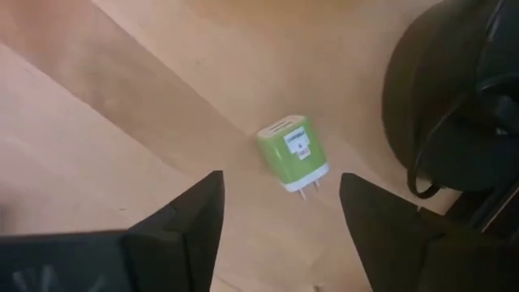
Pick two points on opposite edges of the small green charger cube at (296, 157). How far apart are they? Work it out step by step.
True span ≈ 3.3 cm
Opposite edges: (273, 170), (320, 144)
Span in pixels = √((320 - 273)² + (170 - 144)²) = 54 px
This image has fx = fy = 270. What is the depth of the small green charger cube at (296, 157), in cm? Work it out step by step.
Distance from the camera = focal length · true span / span in pixels = 270 · 3.3 / 54 = 16.5 cm
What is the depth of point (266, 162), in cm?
18.8
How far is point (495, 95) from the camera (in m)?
0.175
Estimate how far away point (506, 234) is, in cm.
23.7
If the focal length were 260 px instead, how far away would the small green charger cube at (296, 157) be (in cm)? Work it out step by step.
Distance from the camera = focal length · true span / span in pixels = 260 · 3.3 / 54 = 15.9 cm
